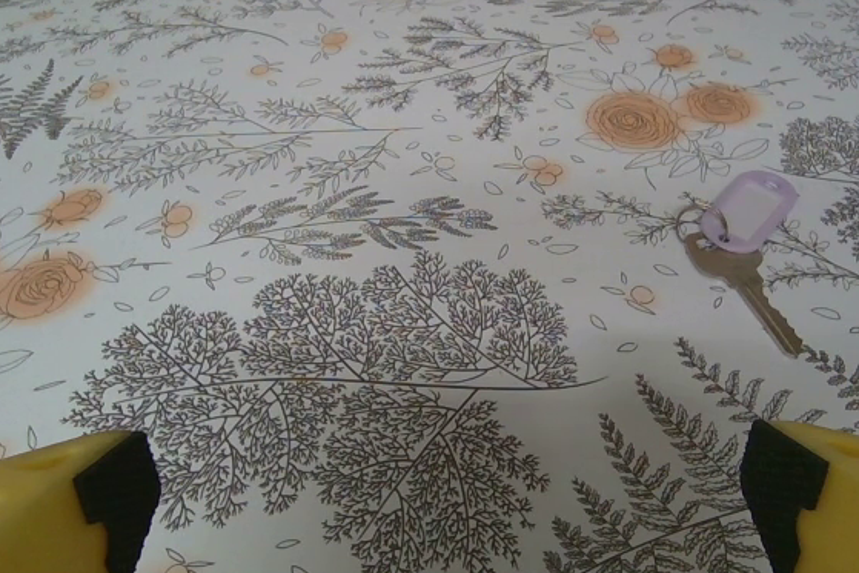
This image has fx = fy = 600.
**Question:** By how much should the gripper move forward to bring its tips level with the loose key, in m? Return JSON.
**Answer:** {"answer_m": 0.101}

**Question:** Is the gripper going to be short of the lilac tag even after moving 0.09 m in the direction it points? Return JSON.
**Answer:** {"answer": true}

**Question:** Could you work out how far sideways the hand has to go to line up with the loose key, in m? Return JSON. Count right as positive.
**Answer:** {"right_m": 0.104}

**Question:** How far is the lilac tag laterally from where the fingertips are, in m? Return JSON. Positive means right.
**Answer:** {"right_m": 0.113}

